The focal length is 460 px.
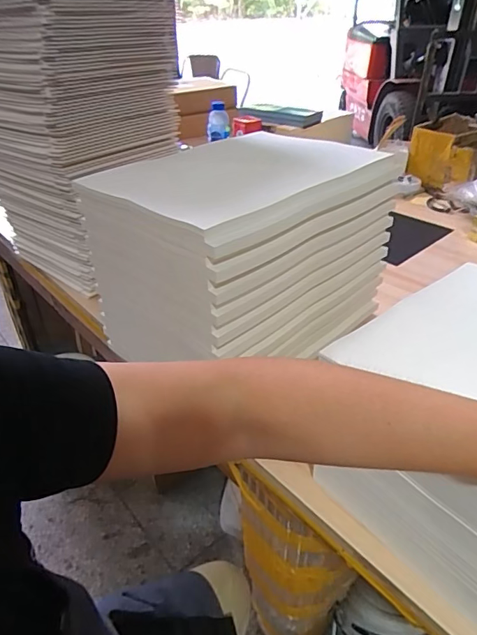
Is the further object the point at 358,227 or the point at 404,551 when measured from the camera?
the point at 358,227

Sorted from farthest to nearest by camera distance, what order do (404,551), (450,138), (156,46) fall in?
1. (450,138)
2. (156,46)
3. (404,551)

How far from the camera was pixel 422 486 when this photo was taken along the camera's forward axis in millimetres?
382

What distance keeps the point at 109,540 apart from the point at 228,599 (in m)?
0.691

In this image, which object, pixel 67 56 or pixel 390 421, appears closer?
pixel 390 421

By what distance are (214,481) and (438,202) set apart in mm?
1041

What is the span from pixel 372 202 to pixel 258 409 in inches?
16.53

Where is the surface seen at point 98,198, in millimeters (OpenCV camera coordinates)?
(-175, -149, 572)

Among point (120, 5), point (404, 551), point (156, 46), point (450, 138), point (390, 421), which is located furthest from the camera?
point (450, 138)

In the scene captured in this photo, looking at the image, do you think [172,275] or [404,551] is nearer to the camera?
[404,551]

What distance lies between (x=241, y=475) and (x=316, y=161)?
477 mm

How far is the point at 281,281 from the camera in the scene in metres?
0.558

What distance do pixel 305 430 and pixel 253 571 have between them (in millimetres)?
604

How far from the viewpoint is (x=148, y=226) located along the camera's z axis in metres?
0.510

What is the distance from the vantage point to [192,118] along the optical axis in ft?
5.584

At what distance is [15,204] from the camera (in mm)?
899

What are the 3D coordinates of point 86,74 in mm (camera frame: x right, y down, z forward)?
(-231, -371, 695)

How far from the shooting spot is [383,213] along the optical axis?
675mm

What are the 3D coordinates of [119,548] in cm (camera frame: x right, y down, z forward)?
(-33.4, 64.9, 129.9)

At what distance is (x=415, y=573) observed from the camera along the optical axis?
442mm

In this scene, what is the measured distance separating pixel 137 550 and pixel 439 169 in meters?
1.342

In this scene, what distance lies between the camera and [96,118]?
73.4cm

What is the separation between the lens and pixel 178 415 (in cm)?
31.9
